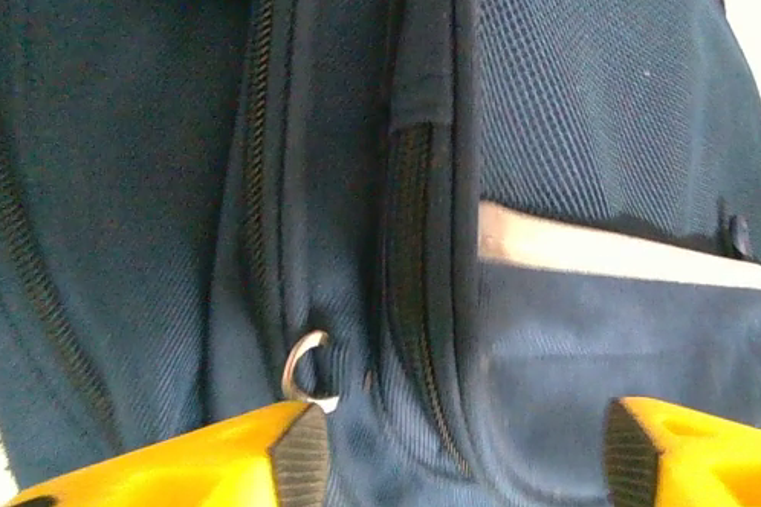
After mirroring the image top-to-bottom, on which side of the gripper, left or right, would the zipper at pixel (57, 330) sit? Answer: left
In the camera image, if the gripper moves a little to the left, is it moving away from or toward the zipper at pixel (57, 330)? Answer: toward
